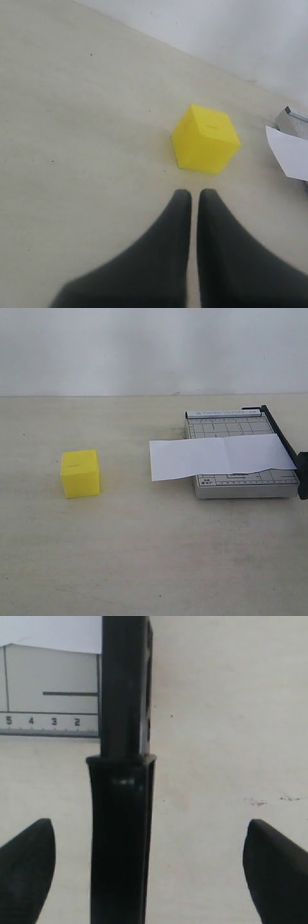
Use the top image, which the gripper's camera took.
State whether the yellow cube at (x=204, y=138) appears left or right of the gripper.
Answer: right
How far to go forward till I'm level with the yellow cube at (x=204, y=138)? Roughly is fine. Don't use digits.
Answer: twenty-four centimetres
